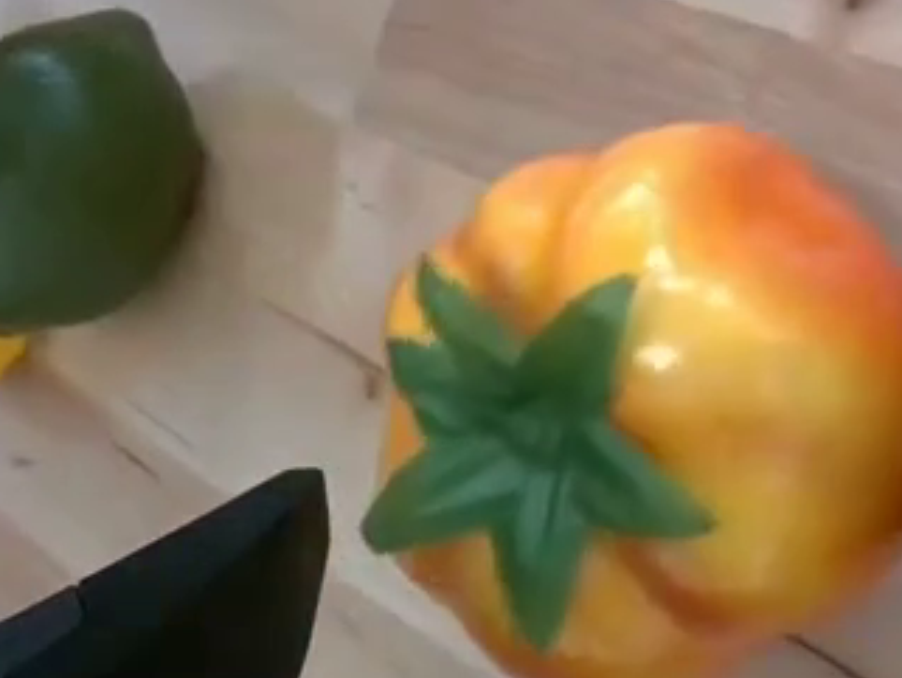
Turn the picture upside down. Is the lime now to the left or right of the orange-yellow pepper seen at [647, 398]?
[1] left
[2] right
[2]
To make the lime as far from the camera as the orange-yellow pepper seen at [647, 398], which way would the lime need to move, toward the camera or away from the camera?
[1] toward the camera
[2] away from the camera
[1]
Reading the image from right to left, which do you come to first, the orange-yellow pepper seen at [647, 398] or the lime?
[1] the lime
[2] the orange-yellow pepper
[2]
Suppose someone stood far beyond both objects, looking straight back toward the camera. Which would be farther from them, the orange-yellow pepper seen at [647, 398] or the lime?
[1] the lime
[2] the orange-yellow pepper
[2]
